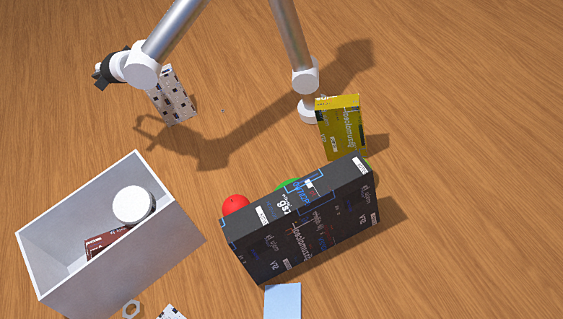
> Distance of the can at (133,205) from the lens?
90.6 centimeters
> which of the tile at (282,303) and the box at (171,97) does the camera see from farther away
The box
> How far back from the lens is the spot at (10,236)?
116.0 centimeters
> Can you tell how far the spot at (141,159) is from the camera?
96.7 centimeters
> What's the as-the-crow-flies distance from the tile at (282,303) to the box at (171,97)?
64.9 centimeters
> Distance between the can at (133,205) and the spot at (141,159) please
11.3 centimeters
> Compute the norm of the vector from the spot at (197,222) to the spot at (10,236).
53.4 centimeters
